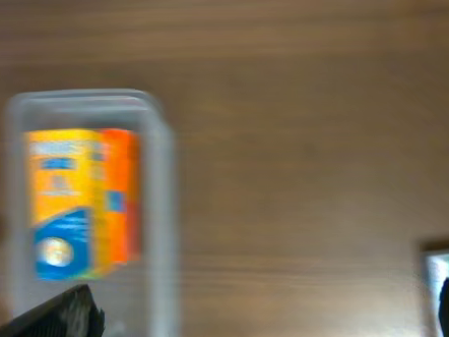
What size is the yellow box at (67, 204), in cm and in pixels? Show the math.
Actual size: about 13.9 cm
Edge pixels: (61, 130), (74, 277)
Apparent size = sqrt((74 - 61)^2 + (277 - 130)^2) = 148 px
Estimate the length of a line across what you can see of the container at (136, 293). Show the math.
Actual size: about 20.8 cm
Edge pixels: (8, 228), (177, 228)
Apparent size = 177 - 8 = 169 px
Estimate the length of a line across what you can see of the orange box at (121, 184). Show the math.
Actual size: about 14.3 cm
Edge pixels: (119, 130), (124, 263)
Apparent size = sqrt((124 - 119)^2 + (263 - 130)^2) = 133 px
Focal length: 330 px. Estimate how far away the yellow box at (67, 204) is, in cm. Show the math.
Depth = focal length * actual size / apparent size = 330 * 13.9 / 148 = 31.0 cm
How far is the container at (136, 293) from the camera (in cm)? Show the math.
Depth = focal length * actual size / apparent size = 330 * 20.8 / 169 = 40.6 cm
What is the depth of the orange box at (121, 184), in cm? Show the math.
Depth = focal length * actual size / apparent size = 330 * 14.3 / 133 = 35.5 cm
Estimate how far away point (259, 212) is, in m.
0.393
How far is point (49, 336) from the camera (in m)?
0.072
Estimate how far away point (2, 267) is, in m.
0.398
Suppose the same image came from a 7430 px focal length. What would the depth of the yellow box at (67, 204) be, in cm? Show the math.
Depth = focal length * actual size / apparent size = 7430 * 13.9 / 148 = 697.8 cm
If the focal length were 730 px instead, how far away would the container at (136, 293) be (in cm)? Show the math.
Depth = focal length * actual size / apparent size = 730 * 20.8 / 169 = 89.8 cm
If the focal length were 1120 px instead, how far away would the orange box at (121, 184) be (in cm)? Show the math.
Depth = focal length * actual size / apparent size = 1120 * 14.3 / 133 = 120.4 cm
